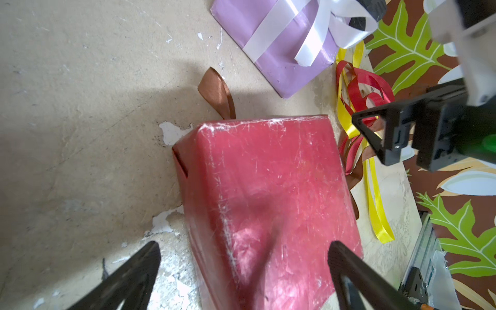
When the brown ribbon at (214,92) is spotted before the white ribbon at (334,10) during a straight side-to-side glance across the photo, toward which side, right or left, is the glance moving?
right
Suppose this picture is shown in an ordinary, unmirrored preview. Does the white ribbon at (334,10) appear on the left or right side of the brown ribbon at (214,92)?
right
